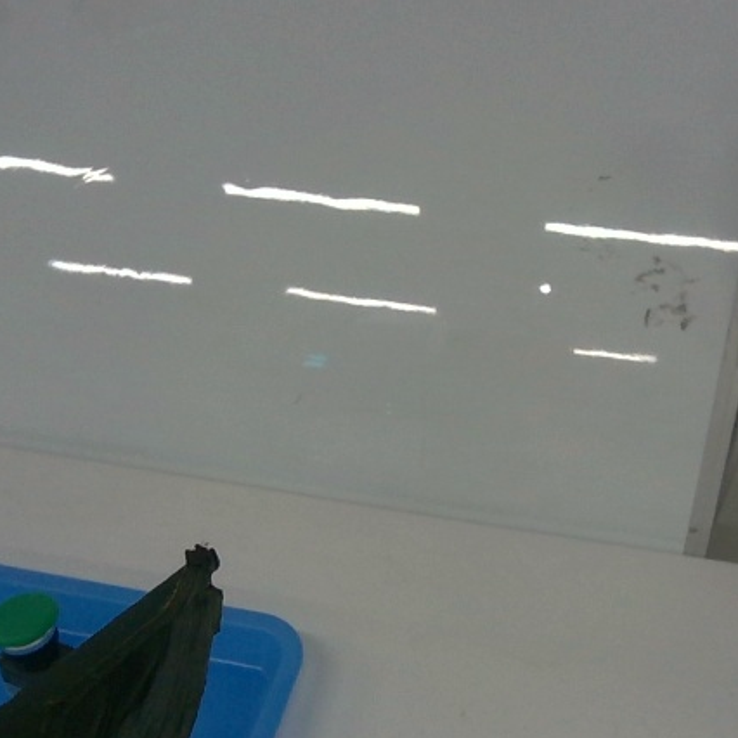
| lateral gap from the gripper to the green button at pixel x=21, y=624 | left 24.8 centimeters |
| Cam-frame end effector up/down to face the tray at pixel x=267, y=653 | down |
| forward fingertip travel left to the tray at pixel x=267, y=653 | 23.9 centimeters |
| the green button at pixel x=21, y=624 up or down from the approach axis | down |
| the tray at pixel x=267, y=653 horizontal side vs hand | left |
